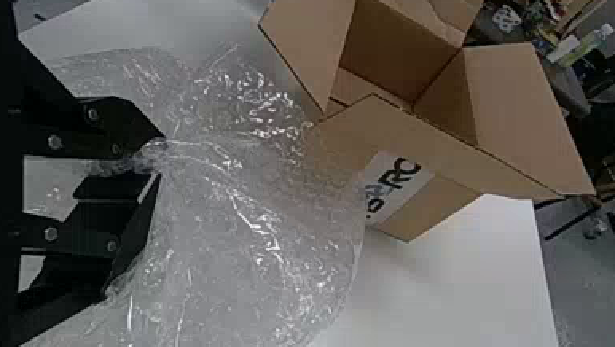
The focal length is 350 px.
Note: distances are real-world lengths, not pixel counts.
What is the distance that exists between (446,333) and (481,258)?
124 millimetres

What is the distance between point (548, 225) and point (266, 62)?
2.42 meters

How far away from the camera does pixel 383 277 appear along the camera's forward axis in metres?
0.34

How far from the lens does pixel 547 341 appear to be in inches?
15.24

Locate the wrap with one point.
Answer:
(249, 217)

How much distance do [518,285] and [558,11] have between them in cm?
131.6

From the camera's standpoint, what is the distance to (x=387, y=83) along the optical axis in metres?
0.52

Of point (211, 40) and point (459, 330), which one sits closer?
point (459, 330)

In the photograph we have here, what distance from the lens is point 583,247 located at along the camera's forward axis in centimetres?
226.9

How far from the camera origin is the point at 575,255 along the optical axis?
2.17 metres

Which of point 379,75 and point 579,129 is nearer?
point 379,75

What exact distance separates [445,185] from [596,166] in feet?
6.16

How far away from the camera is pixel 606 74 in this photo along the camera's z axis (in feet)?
12.11

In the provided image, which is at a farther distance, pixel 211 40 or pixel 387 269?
pixel 211 40

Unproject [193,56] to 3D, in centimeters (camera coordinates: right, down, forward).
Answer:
(-12.9, -13.3, 38.9)

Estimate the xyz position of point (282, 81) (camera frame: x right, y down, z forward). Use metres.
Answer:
(-0.031, -0.115, 0.433)

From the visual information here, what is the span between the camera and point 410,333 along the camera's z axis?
1.037 feet

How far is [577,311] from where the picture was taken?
1.90 m
